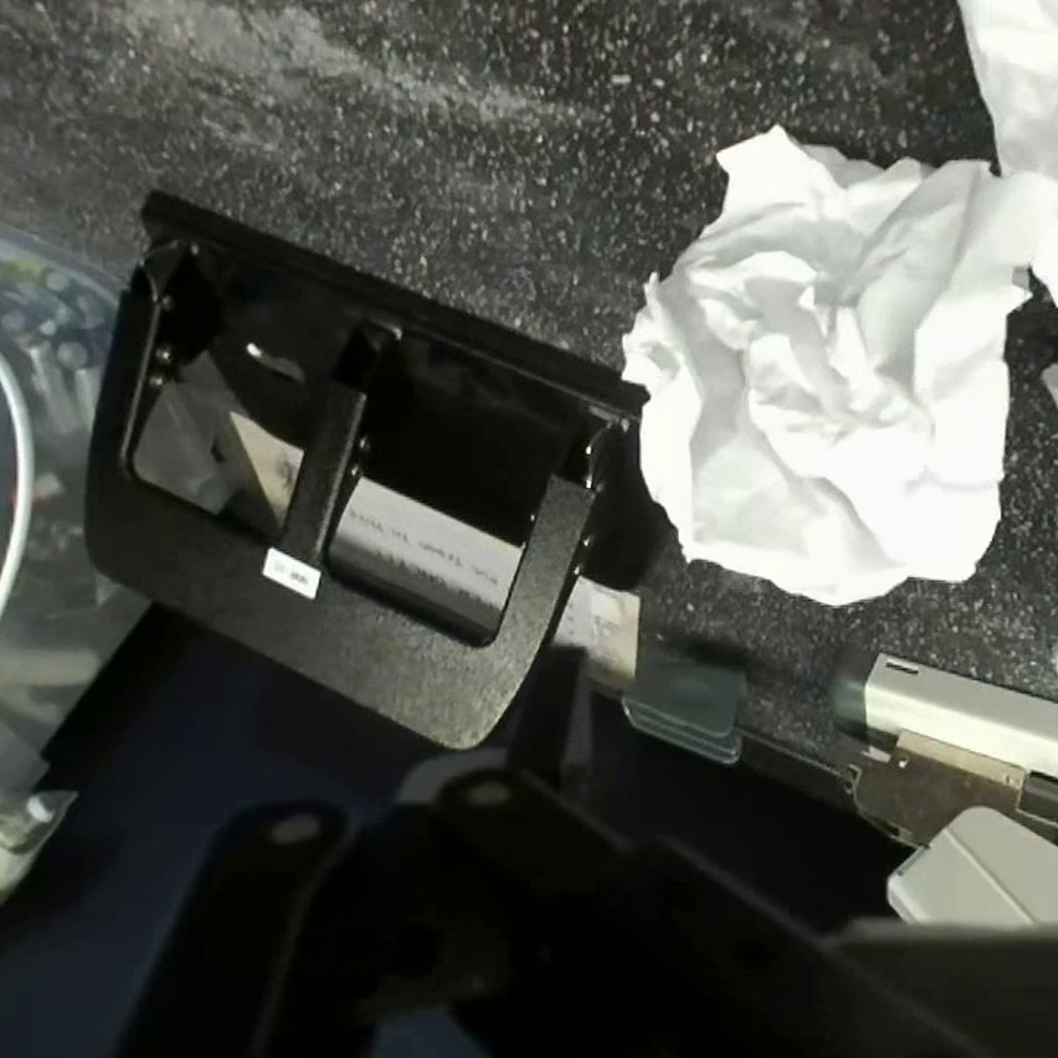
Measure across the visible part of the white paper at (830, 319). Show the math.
Physical size ≈ 12.3 cm
Edges: (783, 586), (859, 162)
Size in pixels = √((859 − 783)² + (586 − 162)²) = 431 px
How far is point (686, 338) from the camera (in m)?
0.294
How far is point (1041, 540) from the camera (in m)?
0.399
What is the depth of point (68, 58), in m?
0.443
